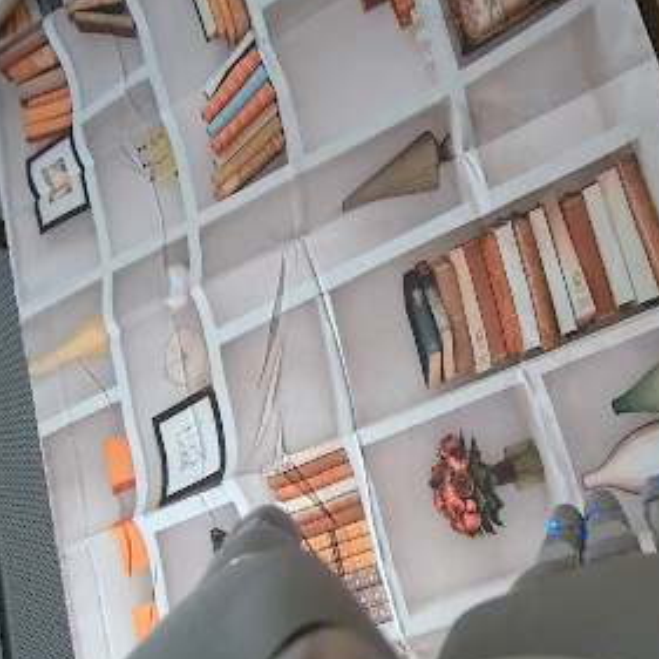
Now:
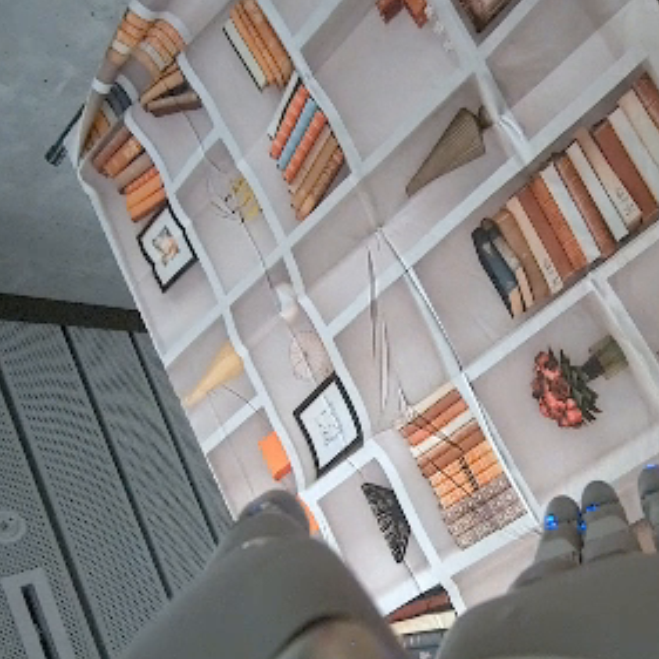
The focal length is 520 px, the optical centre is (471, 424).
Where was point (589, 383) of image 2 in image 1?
[497, 488]
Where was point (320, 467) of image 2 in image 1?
[167, 494]
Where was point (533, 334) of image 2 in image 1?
[446, 412]
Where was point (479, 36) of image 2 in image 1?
[464, 59]
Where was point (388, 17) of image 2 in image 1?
[368, 5]
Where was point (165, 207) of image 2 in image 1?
[67, 136]
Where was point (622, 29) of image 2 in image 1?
[618, 98]
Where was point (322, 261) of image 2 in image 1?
[229, 253]
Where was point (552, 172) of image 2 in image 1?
[508, 233]
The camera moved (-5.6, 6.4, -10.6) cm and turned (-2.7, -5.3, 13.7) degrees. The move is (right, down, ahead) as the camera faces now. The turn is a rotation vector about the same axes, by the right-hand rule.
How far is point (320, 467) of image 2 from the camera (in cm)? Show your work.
In image 1: (167, 494)
Lens distortion: small
Without the rotation = (167, 494) rotated by (2.7, 5.3, -13.7) degrees = (251, 527)
Parallax in x = 251 - 320 = -69 px
Pixels from centre = 251 - 471 = -220 px
Depth = (focal length × move right - pixels from centre × move ahead) / parallax = (520 × (-5.6) - (-220) × (-10.6)) / (-69) = (-2912 - 2332) / (-69) = -5244 / (-69) = 76.0 cm
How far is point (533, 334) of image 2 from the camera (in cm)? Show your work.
In image 1: (446, 412)
Lens distortion: small, but non-square pixels can throw off triangulation
Estimated depth ≈ 62.0 cm
